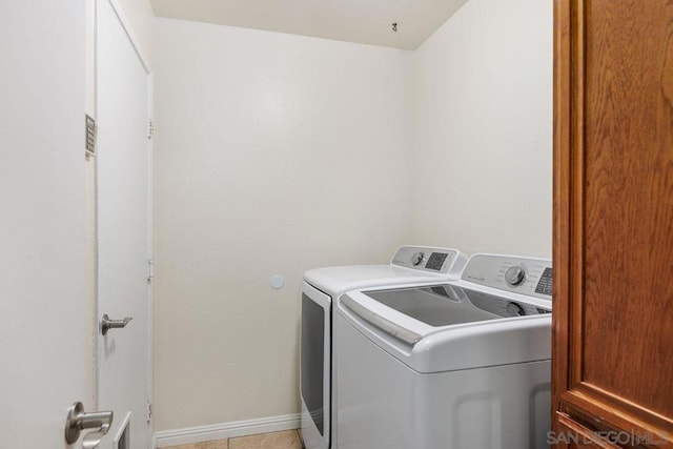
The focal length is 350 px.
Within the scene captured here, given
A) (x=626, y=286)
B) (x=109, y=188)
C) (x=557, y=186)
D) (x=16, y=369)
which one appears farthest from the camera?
(x=109, y=188)

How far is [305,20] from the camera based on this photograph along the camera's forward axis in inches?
80.4

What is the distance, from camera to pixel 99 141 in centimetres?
111

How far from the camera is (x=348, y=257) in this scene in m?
2.30

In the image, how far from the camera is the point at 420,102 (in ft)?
7.72

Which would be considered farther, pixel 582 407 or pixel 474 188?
pixel 474 188

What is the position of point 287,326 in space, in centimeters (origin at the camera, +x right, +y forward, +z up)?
(-31, 220, -64)

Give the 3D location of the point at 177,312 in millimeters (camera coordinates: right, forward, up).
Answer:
(-924, 2039, -512)

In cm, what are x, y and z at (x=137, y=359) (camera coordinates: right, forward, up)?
(-90, 159, -61)

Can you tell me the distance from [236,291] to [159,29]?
5.17 ft

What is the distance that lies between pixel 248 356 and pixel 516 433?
1.63 metres

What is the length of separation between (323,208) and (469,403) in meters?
1.58

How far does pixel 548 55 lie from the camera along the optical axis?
1381mm

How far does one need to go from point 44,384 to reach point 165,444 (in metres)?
1.83

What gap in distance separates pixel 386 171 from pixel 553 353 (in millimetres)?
1752

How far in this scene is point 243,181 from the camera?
2143mm

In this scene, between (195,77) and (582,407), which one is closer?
(582,407)

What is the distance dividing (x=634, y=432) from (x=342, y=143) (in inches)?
78.2

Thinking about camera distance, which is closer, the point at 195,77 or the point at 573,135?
the point at 573,135

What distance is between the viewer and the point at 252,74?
2.15 m

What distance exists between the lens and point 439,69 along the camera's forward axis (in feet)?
7.04

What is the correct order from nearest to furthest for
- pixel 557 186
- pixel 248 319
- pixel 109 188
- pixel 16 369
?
pixel 16 369 → pixel 557 186 → pixel 109 188 → pixel 248 319

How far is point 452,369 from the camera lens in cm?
82
